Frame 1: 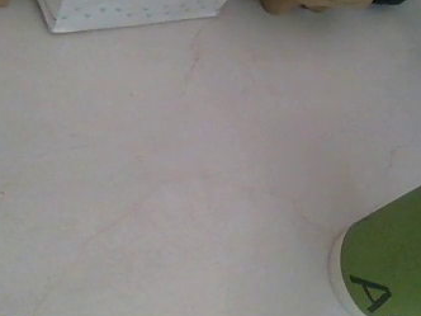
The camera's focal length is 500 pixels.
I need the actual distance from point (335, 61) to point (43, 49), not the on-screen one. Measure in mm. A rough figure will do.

I get 212 mm.

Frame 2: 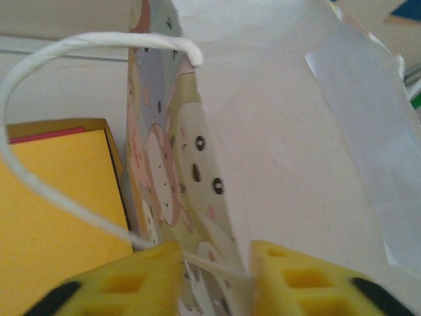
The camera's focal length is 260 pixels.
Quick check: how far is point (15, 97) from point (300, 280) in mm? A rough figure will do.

The distance is about 376 mm.

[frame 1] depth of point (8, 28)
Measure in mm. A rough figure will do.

266 mm from the camera.

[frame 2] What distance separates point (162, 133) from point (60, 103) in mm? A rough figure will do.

Best guess: 280 mm.

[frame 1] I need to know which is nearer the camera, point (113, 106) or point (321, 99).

That would be point (113, 106).

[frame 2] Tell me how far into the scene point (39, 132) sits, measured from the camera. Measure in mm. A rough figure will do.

Close to 283 mm.

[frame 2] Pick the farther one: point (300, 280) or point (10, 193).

Probably point (10, 193).

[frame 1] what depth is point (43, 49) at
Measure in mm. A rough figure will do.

Around 271 mm.

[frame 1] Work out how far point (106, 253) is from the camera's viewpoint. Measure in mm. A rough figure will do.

That's 245 mm.

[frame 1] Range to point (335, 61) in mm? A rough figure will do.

About 375 mm from the camera.

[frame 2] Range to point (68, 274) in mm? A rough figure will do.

Around 267 mm.

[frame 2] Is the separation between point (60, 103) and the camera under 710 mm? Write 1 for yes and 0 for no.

1

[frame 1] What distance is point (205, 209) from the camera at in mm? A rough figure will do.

I'd estimate 278 mm.

